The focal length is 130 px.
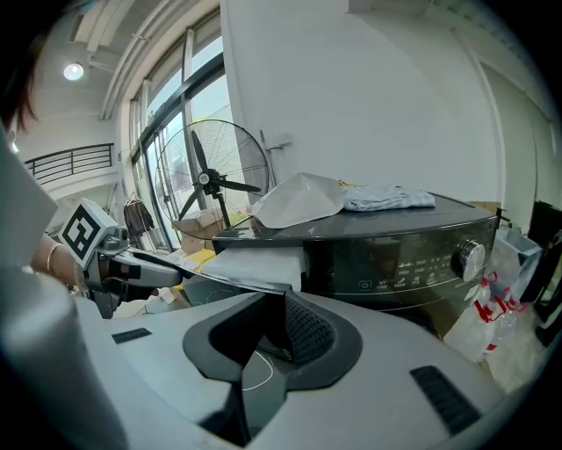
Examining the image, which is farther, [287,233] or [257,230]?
[257,230]

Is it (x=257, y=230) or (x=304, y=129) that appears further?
(x=304, y=129)

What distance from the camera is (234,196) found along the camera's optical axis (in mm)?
987

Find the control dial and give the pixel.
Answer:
[467,260]

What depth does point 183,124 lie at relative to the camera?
4.135 ft

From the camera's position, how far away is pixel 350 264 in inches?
6.45

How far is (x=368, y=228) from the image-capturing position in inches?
6.49

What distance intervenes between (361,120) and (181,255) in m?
1.863

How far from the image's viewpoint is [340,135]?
26.81 inches

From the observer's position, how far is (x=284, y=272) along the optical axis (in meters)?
0.158

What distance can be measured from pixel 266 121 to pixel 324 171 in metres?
0.535

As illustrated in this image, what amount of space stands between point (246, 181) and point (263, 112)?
51.7cm

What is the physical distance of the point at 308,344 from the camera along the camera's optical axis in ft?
0.237

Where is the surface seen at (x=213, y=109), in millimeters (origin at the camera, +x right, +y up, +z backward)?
(-751, 1363, -1153)

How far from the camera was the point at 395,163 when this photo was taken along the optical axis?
61.7 cm

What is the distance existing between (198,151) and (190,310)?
2.989 feet

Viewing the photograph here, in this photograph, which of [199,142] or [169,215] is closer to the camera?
[199,142]

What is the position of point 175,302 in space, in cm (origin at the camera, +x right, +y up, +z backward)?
(-110.7, -81.7, -109.4)
